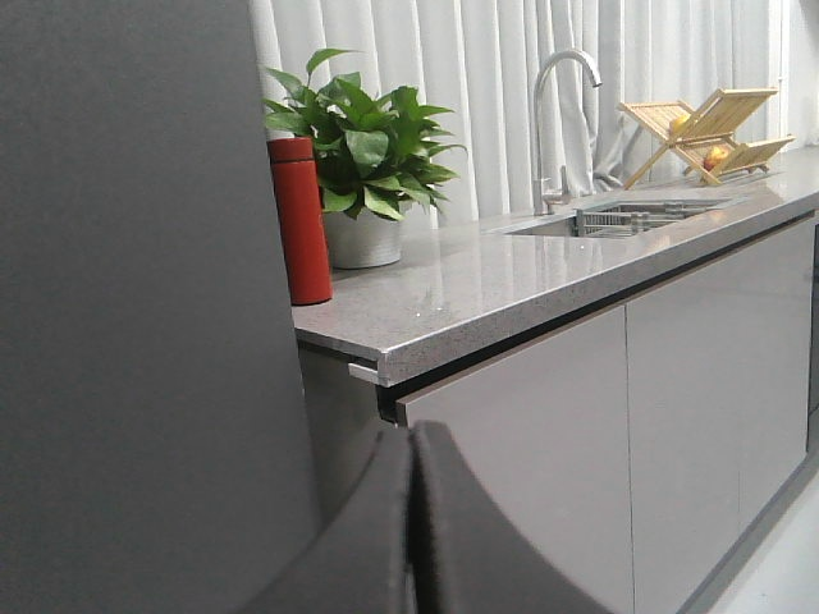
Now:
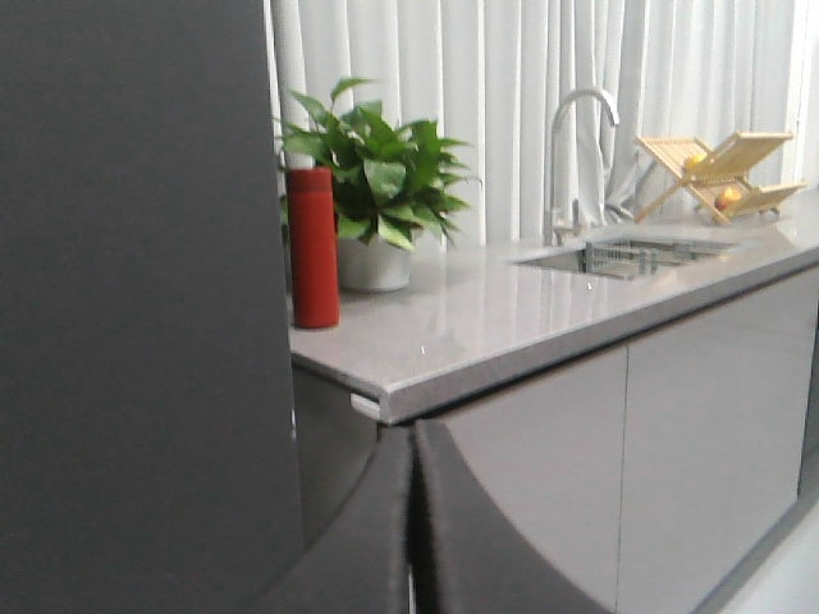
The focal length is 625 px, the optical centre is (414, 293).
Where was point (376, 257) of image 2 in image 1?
[365, 231]
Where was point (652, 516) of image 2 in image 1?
[660, 474]
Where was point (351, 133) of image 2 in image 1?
[330, 106]
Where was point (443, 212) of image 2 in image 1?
[430, 183]
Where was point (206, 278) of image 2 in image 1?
[186, 237]
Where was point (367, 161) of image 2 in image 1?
[349, 133]
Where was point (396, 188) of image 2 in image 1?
[379, 157]
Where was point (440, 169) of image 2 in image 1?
[424, 137]
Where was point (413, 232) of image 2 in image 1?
[401, 203]
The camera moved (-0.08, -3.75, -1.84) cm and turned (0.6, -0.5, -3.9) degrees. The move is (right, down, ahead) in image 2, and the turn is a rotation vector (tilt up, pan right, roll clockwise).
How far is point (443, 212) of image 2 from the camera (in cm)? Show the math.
In image 1: (430, 183)
Lens distortion: small
With the camera's turn undone = (430, 183) rotated by (-0.6, 0.5, 3.9) degrees = (443, 191)
Parallax in y = 191 - 212 = -21 px
Pixels from centre = 191 - 293 = -102 px
Depth = (focal length × move down - pixels from centre × move ahead) / parallax = (625 × (-3.75) - (-102) × (-1.84)) / (-21) = (-2343.75 - 187.68) / (-21) = -2531.43 / (-21) = 120.5 cm
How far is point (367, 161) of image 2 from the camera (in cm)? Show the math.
In image 1: (349, 133)
Lens distortion: small
With the camera's turn undone = (349, 133) rotated by (-0.6, 0.5, 3.9) degrees = (365, 136)
Parallax in y = 136 - 161 = -25 px
Pixels from centre = 136 - 293 = -157 px
Depth = (focal length × move down - pixels from centre × move ahead) / parallax = (625 × (-3.75) - (-157) × (-1.84)) / (-25) = (-2343.75 - 288.88) / (-25) = -2632.63 / (-25) = 105.3 cm
